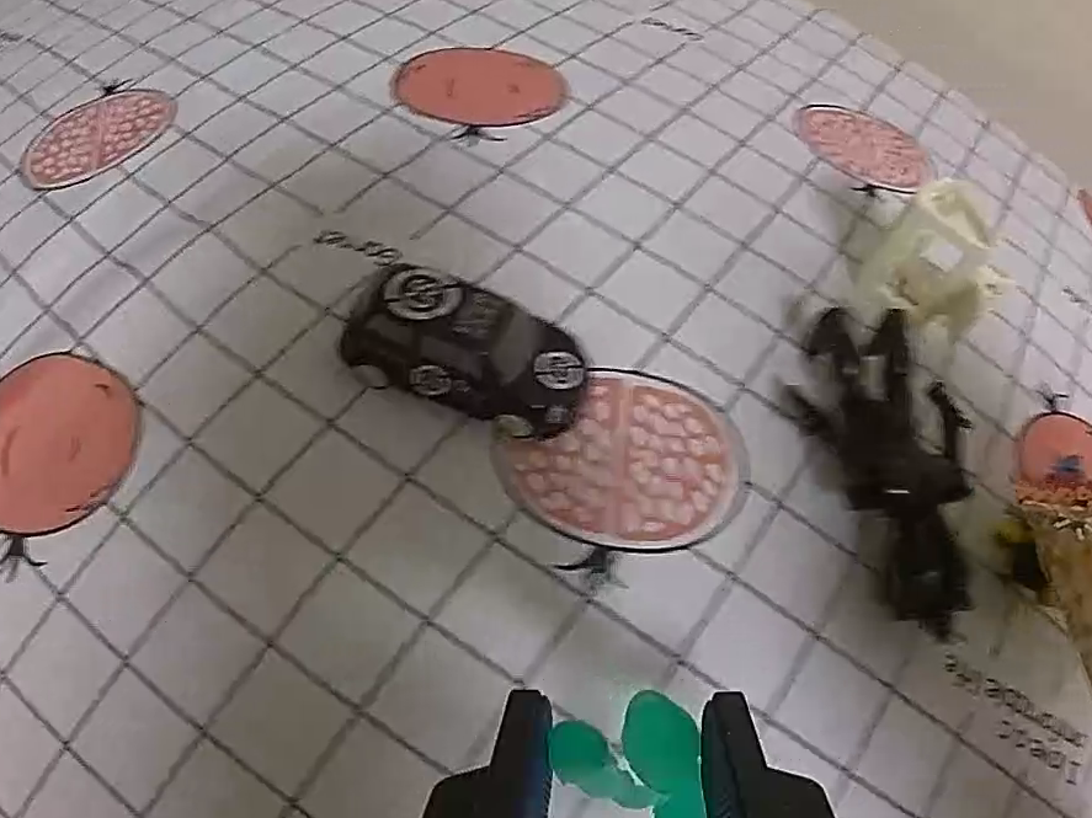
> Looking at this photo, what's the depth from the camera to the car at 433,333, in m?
0.189 m
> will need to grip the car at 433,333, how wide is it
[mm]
32 mm
